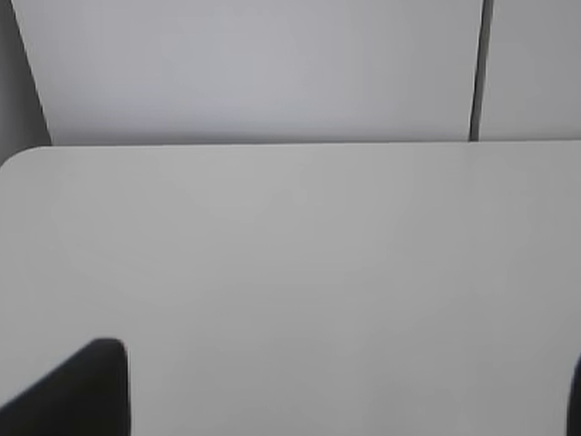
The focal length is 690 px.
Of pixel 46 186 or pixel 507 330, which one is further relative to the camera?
pixel 46 186

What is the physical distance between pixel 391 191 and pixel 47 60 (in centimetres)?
32.3

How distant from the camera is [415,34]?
596mm

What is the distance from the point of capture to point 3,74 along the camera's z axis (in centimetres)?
64.9

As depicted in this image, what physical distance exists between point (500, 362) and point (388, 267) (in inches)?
4.43

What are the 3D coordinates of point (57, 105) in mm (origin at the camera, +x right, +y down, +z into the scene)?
(-213, -104, 661)

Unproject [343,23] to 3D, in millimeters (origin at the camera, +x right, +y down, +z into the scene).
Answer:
(45, -168, 596)

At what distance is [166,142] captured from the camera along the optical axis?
2.248 feet

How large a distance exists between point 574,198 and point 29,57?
483 mm

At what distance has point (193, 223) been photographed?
56.7 cm

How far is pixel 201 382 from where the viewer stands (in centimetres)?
43.3

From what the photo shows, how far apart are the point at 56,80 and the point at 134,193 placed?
5.26 inches

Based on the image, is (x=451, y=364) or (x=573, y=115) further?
(x=573, y=115)

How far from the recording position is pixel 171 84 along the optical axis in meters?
0.64

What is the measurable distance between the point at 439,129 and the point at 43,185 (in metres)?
0.36

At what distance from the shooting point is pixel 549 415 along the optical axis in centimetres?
39.3

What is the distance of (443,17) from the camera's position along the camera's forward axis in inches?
22.99

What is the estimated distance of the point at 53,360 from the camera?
1.502ft

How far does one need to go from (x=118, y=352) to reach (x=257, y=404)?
31.3cm

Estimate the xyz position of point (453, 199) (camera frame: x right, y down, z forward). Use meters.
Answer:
(0.136, -0.015, 0.570)

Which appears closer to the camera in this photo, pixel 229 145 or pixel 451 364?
pixel 451 364
